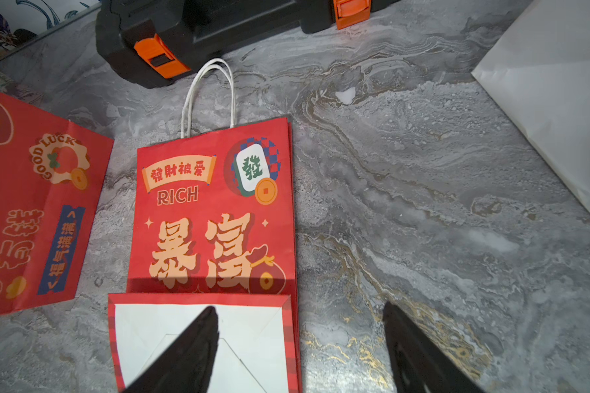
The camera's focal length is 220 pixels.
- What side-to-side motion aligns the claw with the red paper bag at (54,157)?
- left 30.2 centimetres
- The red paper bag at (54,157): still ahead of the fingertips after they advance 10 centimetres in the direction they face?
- yes
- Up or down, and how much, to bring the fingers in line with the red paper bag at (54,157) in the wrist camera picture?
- up 0.6 centimetres
